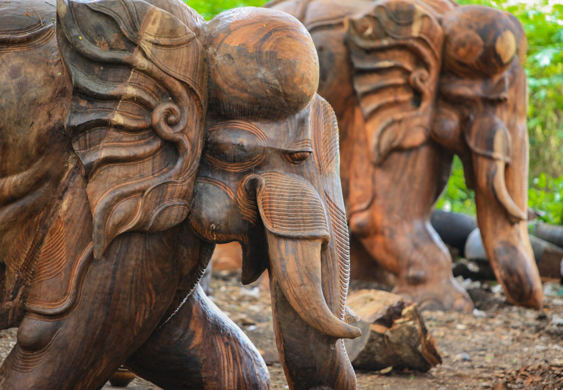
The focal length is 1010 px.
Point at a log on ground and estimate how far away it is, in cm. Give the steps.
Position in the image: (389, 333)
Endpoints: (347, 300), (432, 366)
Size in pixels = √((432 − 347)² + (366 − 300)²) = 108 px
Real size ≈ 33.0 cm
Distance from the camera = focal length × real size ÷ size in pixels = 1010 × 33.0 ÷ 108 = 308.6 cm
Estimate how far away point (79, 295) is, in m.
2.12
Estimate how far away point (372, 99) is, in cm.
398.5
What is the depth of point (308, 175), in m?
2.19
